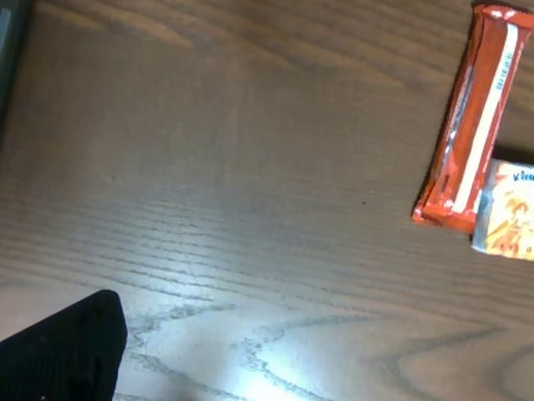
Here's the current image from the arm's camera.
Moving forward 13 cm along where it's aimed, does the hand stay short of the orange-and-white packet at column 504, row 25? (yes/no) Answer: Yes
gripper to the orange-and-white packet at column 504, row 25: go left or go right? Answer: right
